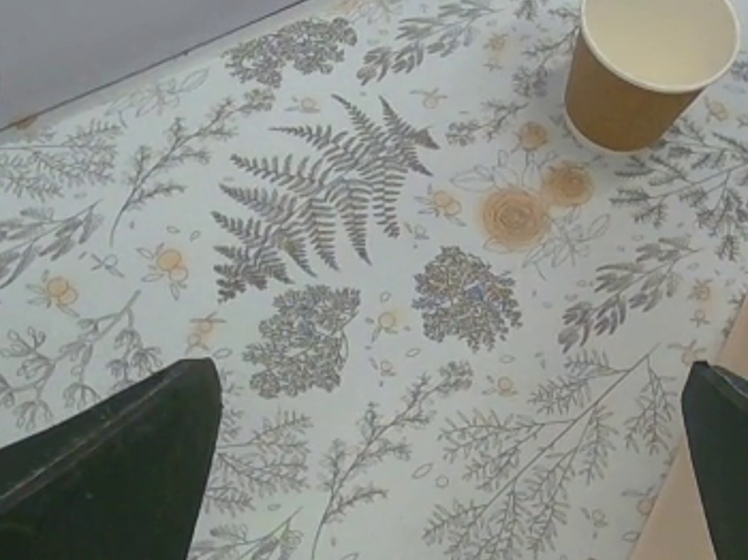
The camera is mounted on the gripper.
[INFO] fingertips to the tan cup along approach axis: 341 mm.
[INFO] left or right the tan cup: Right.
